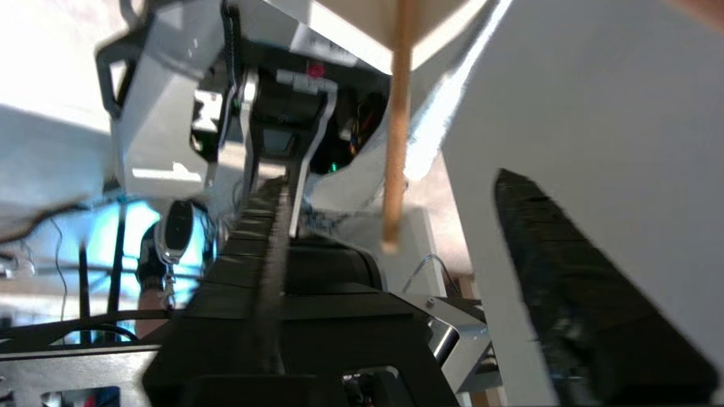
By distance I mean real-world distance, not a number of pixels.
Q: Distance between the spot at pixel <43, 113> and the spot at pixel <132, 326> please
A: My estimate is 86.1 cm.
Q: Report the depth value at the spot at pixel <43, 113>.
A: Depth: 90.6 cm.
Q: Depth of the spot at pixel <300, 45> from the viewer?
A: 54.4 cm or so.
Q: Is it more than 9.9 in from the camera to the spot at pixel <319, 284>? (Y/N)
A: Y
